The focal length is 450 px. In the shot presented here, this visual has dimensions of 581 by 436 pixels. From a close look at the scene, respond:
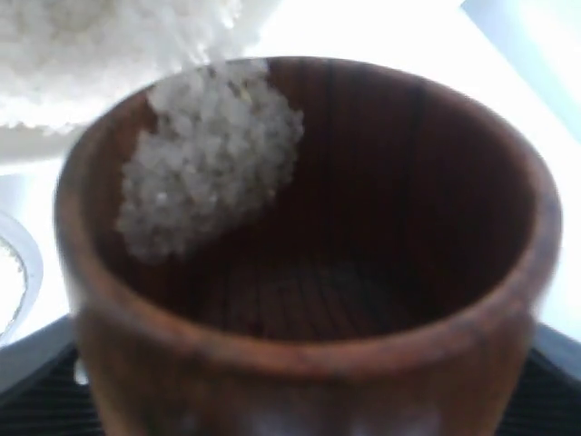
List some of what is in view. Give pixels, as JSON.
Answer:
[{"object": "wooden cup", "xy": [300, 272]}]

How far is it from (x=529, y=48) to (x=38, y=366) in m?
0.448

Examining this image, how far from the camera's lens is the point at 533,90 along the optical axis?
404 mm

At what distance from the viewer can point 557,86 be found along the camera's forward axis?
1.301ft

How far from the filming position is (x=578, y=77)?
0.390m

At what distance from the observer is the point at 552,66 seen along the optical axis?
397 millimetres

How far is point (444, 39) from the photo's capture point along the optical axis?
0.420 m

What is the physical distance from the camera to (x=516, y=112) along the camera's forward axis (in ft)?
1.329

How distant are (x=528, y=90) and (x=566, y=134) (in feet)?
0.165

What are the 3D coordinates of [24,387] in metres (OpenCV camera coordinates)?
(-0.040, 0.028, 0.068)

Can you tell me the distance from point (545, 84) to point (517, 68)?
2.7 cm

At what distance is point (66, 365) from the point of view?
0.075m

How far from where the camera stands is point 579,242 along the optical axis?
39.2 cm

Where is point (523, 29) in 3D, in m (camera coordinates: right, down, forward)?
(0.209, -0.153, 0.404)

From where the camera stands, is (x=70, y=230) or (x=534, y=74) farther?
(x=534, y=74)

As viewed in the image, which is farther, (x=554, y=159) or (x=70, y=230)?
(x=554, y=159)

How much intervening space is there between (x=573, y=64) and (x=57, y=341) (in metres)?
0.447
